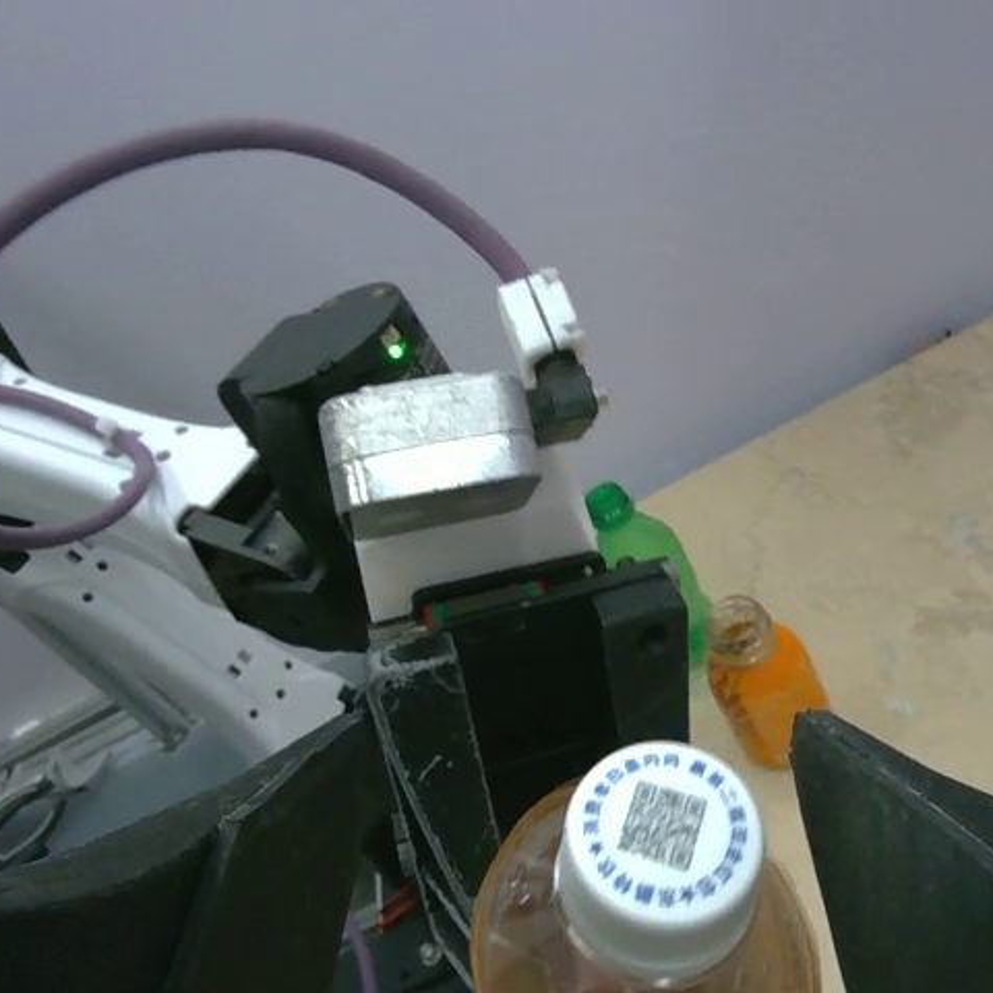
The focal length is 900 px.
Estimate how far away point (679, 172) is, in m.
0.71
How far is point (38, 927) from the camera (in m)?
0.05
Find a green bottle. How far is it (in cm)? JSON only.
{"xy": [627, 526], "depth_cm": 59.0}
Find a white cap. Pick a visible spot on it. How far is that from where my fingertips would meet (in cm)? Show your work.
Where the fingertips would meet: pixel (582, 729), depth ≈ 14.6 cm
White cap: pixel (663, 828), depth ≈ 13.0 cm
Ahead = object depth − fingertip depth = 13.0 − 14.6 = -1.6 cm
Right of the fingertips ≈ 1.2 cm
Down from the fingertips ≈ 1.0 cm
Total distance = √(ahead² + right² + down²) = √((-1.6)² + 1.2² + 1.0²) = 2.2 cm
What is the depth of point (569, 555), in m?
0.23
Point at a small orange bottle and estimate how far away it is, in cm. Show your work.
Position in the image: (766, 687)
Edges: (718, 703), (809, 653)
Size in the image = √((809 − 718)² + (703 − 653)²) = 104 px
Actual size ≈ 6.1 cm
Depth = focal length × actual size / size in the image = 900 × 6.1 / 104 = 52.8 cm
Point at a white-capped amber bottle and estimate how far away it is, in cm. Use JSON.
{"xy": [638, 900], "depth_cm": 12.2}
